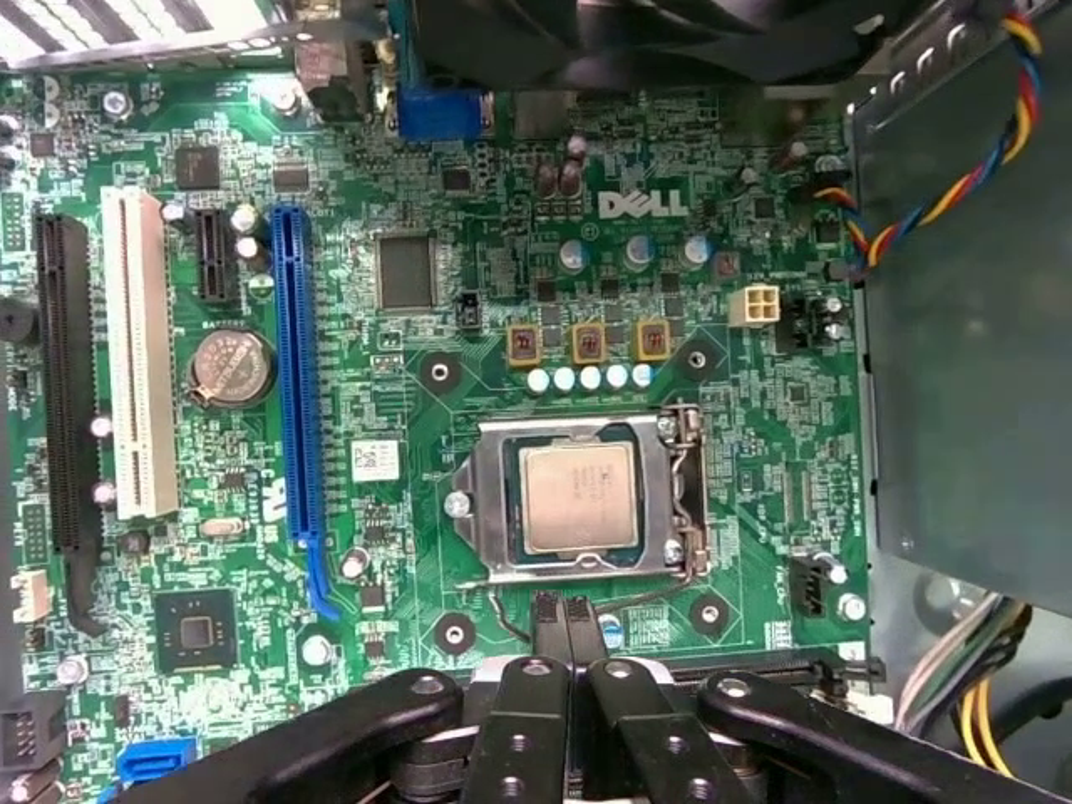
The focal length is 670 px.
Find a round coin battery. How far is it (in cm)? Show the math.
Position in the image: (228, 362)
Endpoints: (191, 368), (273, 368)
Size in the image = 273 − 191 = 82 px
True size ≈ 2.2 cm
Depth = focal length × true size ÷ size in the image = 670 × 2.2 ÷ 82 = 18.0 cm
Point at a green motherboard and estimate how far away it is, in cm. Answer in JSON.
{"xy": [421, 421], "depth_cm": 19.0}
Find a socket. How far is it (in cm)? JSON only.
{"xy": [578, 496], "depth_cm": 18.7}
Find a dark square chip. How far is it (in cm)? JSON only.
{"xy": [198, 630], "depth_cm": 18.5}
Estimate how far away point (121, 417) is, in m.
0.170
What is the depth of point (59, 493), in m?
0.172
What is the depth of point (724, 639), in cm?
19.7
